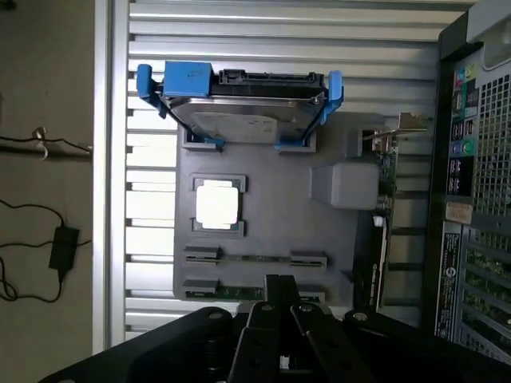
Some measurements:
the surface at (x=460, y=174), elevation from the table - 4.1 cm
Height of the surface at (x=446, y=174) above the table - 2.1 cm
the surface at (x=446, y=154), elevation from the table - 2.2 cm
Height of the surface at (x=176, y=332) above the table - 25.3 cm
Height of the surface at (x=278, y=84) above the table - 15.8 cm
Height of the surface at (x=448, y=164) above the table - 2.3 cm
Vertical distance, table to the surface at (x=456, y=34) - 4.7 cm
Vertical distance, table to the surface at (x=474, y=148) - 5.7 cm
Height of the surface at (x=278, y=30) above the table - 0.0 cm
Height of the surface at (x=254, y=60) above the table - 0.0 cm
